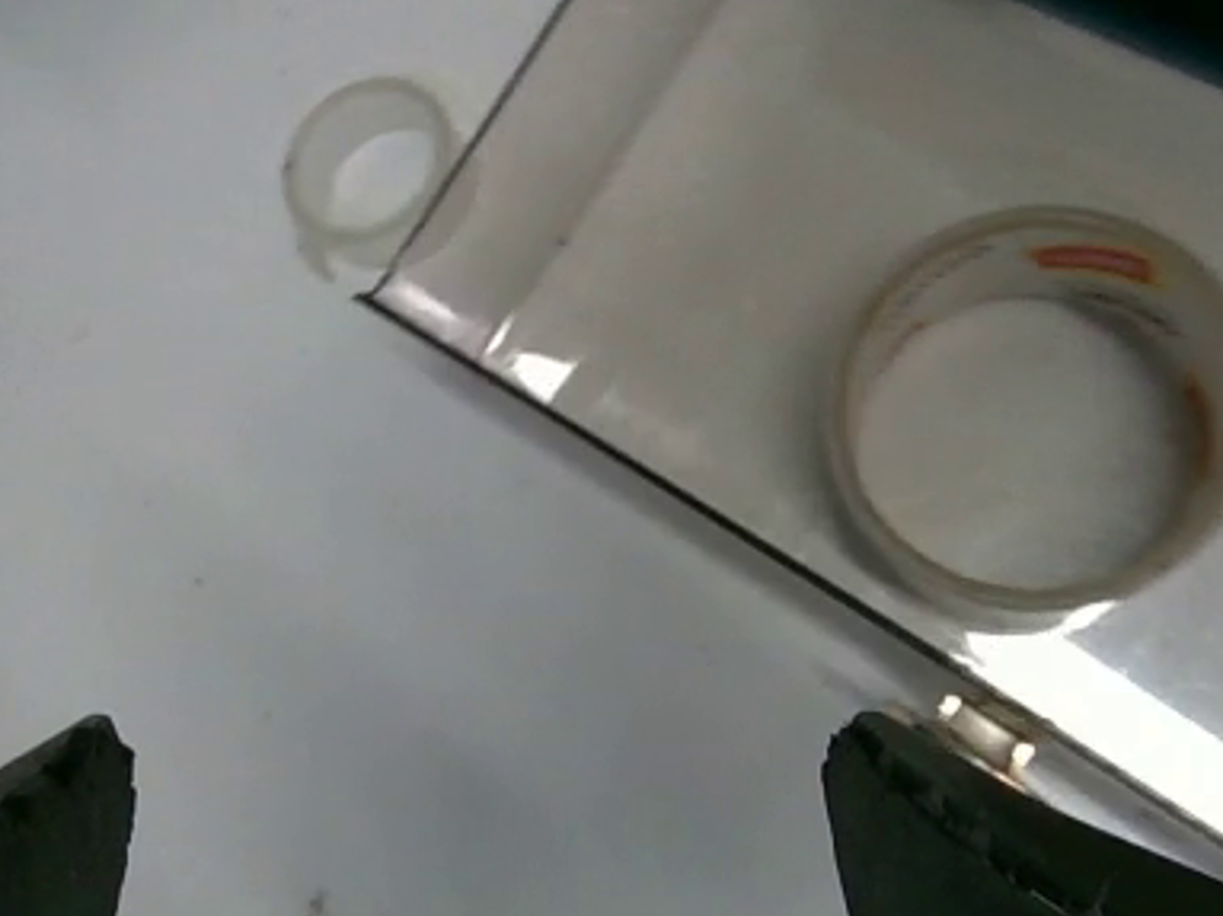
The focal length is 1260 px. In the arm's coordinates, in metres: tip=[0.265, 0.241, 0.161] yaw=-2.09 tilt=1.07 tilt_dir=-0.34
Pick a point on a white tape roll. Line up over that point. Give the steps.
White tape roll: at (1084, 260)
Where the gripper would land: (703, 773)
Offset right in the image ≈ 0.093 m
Offset up in the image ≈ 0.109 m
Image right, in the arm's axes = (cos(yaw), sin(yaw)) = (cos(-2.09), sin(-2.09)) = (-0.496, -0.868)
Image up, in the arm's axes = (-sin(yaw), cos(yaw)) = (0.868, -0.496)
Move = offset right * image right + offset up * image up = 0.093 * (-0.496, -0.868) + 0.109 * (0.868, -0.496) = (0.048, -0.135) m
New position = tip + move = (0.265, 0.241) + (0.048, -0.135) = (0.313, 0.106) m
Length of the move = sqrt(0.048^2 + (-0.135)^2) = 0.143 m
Lined up already (within 0.02 m)? 0.143 >= 0.02, so no
